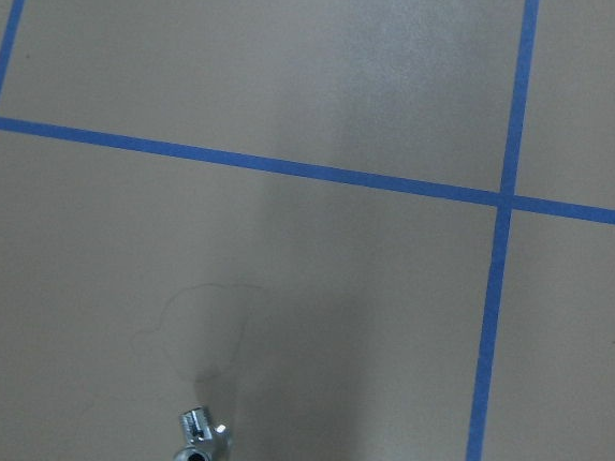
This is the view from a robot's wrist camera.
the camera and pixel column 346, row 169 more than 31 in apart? no
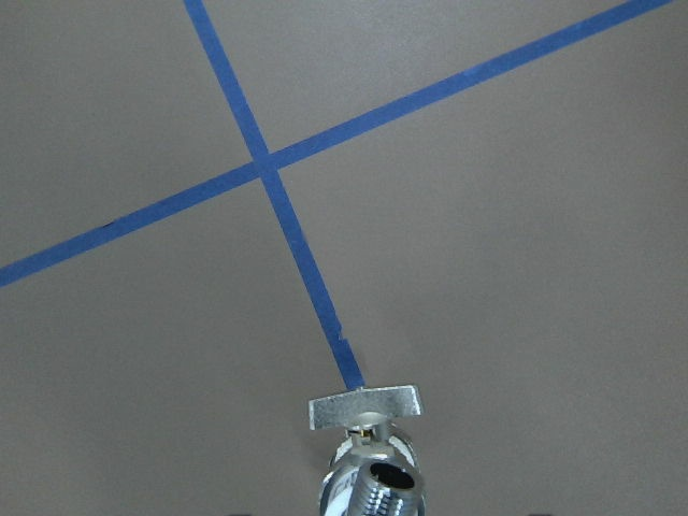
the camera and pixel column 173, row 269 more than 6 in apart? yes
